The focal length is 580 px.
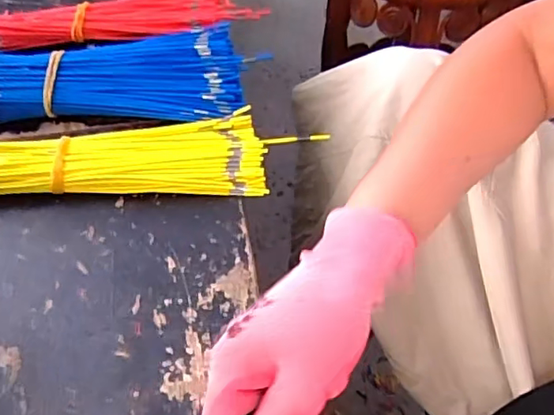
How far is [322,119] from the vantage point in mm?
615

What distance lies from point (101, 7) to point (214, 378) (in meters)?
0.412

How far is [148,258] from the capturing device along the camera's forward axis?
1.325 feet

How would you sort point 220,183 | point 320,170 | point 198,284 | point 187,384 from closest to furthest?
point 187,384 < point 198,284 < point 220,183 < point 320,170

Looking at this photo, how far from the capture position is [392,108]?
1.695 ft

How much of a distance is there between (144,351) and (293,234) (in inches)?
11.56

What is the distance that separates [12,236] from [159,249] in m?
0.113

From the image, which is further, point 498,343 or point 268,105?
point 268,105

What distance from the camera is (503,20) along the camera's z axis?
37.9 cm

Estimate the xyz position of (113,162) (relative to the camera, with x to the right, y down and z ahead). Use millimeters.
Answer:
(-124, -34, 432)

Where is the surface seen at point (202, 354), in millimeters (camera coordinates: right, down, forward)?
(-47, 92, 360)

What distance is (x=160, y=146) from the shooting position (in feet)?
1.451

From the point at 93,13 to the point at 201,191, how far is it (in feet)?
0.785

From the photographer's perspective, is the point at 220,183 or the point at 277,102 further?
the point at 277,102

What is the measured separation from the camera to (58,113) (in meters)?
0.472

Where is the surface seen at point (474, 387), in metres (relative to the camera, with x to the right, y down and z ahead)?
(0.159, 0.146, 0.471)

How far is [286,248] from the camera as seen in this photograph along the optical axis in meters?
1.049

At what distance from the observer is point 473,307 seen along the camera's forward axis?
477 mm

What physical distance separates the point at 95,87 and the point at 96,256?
0.494 feet

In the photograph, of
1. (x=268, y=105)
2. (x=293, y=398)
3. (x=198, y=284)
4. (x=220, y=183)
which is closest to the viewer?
(x=293, y=398)

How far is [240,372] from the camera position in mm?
271

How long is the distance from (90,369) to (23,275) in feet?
0.297

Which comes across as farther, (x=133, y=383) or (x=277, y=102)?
(x=277, y=102)
